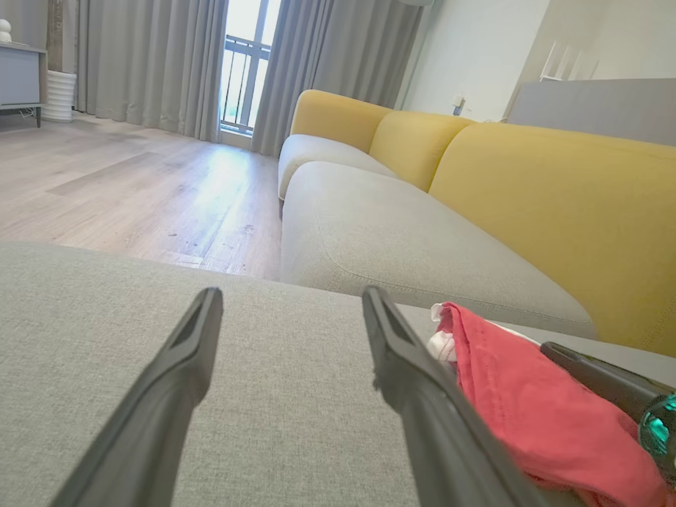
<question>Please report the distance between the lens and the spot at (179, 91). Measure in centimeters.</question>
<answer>It's roughly 320.6 centimeters from the lens.</answer>
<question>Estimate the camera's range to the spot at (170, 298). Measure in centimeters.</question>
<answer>Around 30.7 centimeters.</answer>
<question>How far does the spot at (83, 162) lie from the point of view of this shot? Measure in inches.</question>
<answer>Roughly 69.3 inches from the viewpoint.</answer>
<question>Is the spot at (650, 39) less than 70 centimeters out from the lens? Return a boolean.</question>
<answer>false</answer>
